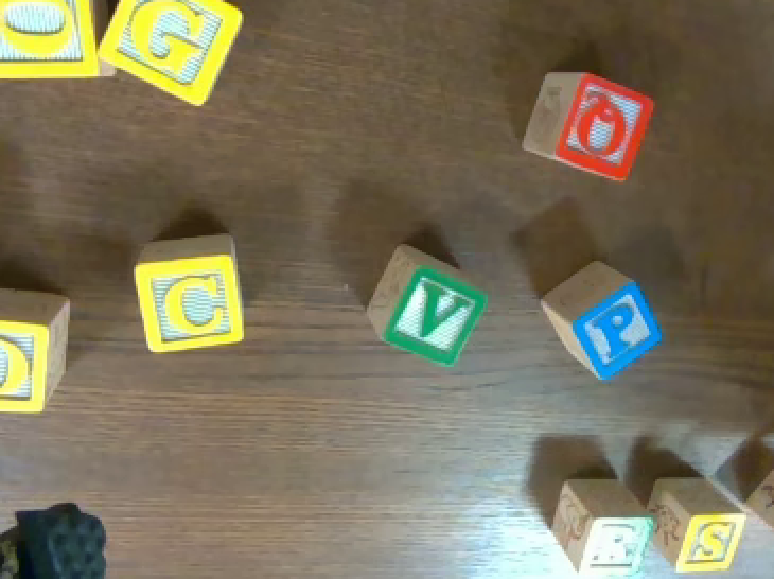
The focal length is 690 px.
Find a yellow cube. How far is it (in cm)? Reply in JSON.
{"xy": [174, 26], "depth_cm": 19.5}
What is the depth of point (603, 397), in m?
0.311
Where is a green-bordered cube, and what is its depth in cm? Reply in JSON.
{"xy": [425, 308], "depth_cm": 24.1}
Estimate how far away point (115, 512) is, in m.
0.265
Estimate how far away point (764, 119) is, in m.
0.290
